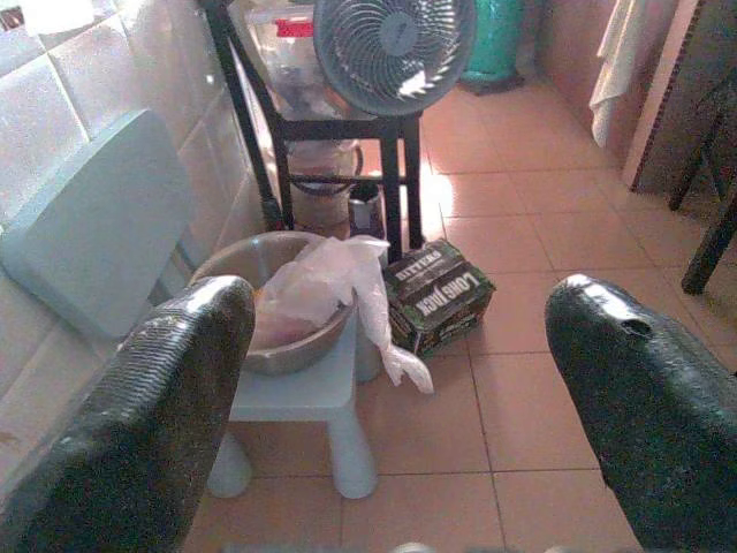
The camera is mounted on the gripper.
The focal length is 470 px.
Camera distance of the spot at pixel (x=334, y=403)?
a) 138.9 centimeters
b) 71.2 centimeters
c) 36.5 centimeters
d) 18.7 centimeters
b)
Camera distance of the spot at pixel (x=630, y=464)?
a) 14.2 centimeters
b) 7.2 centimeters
b)
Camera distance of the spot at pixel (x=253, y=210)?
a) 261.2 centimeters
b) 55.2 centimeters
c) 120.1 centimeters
c)
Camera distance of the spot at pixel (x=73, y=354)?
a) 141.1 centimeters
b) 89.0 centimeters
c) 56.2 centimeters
c)
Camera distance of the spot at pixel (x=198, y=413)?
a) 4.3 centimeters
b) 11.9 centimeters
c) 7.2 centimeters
c)
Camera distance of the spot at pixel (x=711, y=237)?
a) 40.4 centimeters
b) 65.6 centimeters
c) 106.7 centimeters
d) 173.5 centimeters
c)
